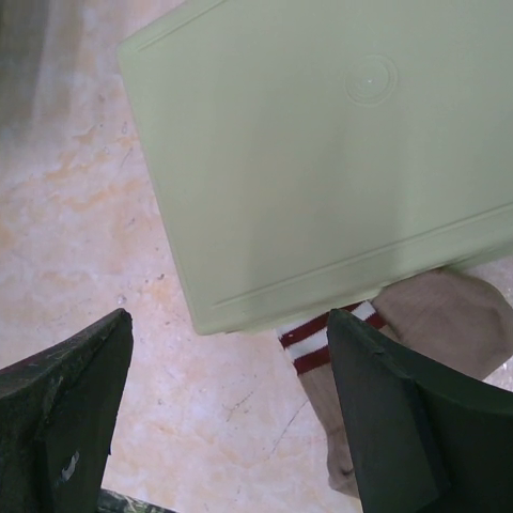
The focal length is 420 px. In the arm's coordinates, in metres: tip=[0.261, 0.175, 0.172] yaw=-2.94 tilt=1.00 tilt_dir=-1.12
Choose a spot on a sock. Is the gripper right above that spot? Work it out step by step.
Sock: at (302, 339)
Going straight down, the gripper lands at: (285, 309)
Offset right in the image ≈ -0.009 m (as if seen from straight overhead; perspective puts the point's pixel right of the landing spot)
Offset up in the image ≈ -0.024 m
Image right, in the arm's axes = (cos(yaw), sin(yaw)) = (cos(-2.94), sin(-2.94)) = (-0.980, -0.200)
Image up, in the arm's axes = (-sin(yaw), cos(yaw)) = (0.200, -0.980)
Move = offset right × image right + offset up × image up = -0.009 × (-0.980, -0.200) + (-0.024) × (0.200, -0.980) = (0.004, 0.025) m
New position = tip + move = (0.261, 0.175) + (0.004, 0.025) = (0.265, 0.200) m
Length of the move = √(0.004² + 0.025²) = 0.025 m
Lined up (within 0.02 m)? 0.025 ≥ 0.02, so no
